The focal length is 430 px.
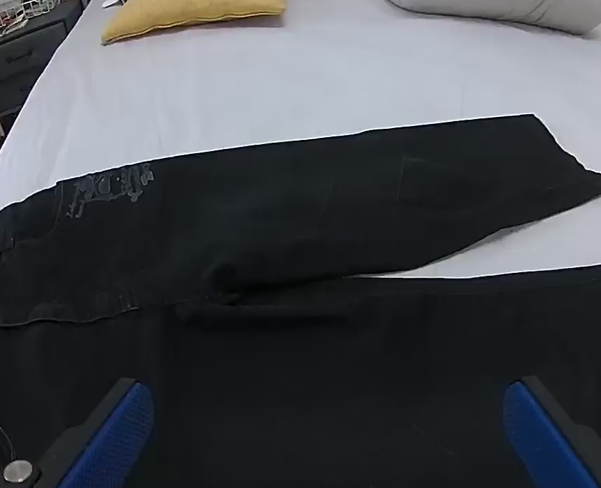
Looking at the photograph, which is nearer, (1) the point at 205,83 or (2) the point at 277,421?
(2) the point at 277,421

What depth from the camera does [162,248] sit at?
1.216 feet

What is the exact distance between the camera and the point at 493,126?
50.1 cm

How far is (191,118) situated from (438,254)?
1.309 ft

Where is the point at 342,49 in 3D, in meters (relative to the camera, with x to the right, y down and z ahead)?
(0.074, -0.360, 0.731)

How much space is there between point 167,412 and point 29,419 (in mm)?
116

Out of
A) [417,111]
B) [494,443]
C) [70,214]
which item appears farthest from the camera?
[417,111]

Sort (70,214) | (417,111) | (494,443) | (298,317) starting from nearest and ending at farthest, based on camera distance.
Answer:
(494,443) → (298,317) → (70,214) → (417,111)

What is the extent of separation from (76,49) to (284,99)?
0.660 metres

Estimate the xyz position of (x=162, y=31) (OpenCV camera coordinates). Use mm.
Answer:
(-327, -494, 870)

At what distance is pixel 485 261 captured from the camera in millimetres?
362

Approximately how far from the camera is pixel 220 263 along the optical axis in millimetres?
340

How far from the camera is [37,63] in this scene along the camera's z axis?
1563mm

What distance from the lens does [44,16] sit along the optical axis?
4.953ft

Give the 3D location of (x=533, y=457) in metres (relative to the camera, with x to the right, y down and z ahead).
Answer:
(0.058, 0.053, 0.086)

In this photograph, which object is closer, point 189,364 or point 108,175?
point 189,364

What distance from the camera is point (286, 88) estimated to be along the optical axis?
627 mm

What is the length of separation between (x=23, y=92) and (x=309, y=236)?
199.8cm

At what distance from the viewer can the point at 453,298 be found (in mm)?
326

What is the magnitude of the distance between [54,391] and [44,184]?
340mm

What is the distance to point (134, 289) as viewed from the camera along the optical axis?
33.8cm

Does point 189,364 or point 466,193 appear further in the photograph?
point 466,193
